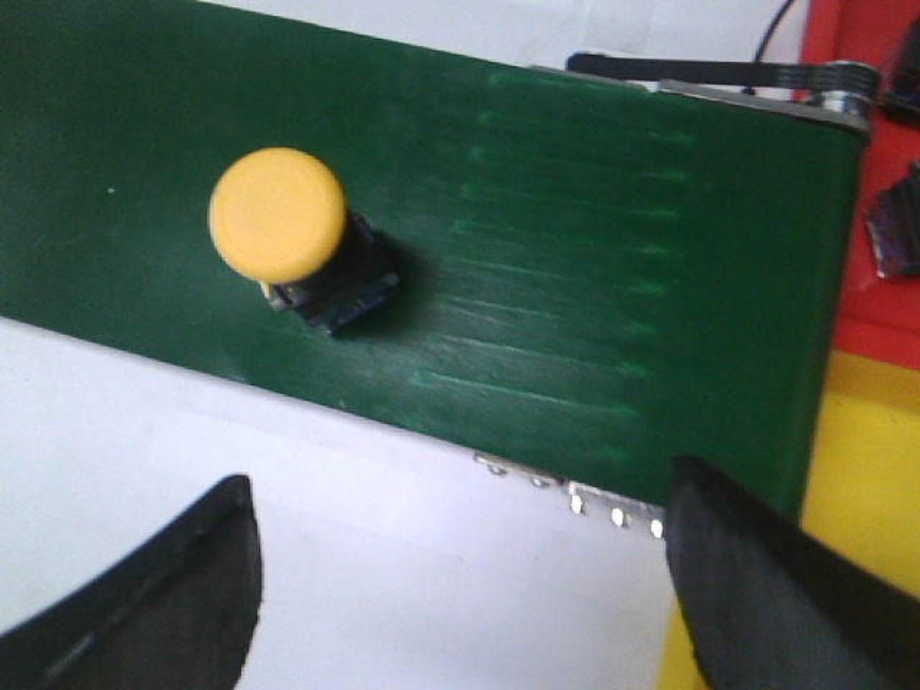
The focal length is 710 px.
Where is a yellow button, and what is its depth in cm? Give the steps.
Location: (276, 214)
Endpoints: (209, 215), (345, 215)
Size in the image = 345 - 209 = 136 px
Real size: about 4.1 cm
Depth = focal length * real size / size in the image = 710 * 4.1 / 136 = 21.4 cm
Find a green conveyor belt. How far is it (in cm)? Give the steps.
Location: (618, 255)
Endpoints: (369, 416), (439, 53)
Size in the image = sqrt((439 - 369)^2 + (416 - 53)^2) = 370 px
Real size: about 14.4 cm
Depth = focal length * real size / size in the image = 710 * 14.4 / 370 = 27.6 cm
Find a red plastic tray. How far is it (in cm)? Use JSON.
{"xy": [848, 29], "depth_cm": 33.9}
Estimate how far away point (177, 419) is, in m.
0.337
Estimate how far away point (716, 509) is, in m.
0.096
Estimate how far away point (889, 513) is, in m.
0.291
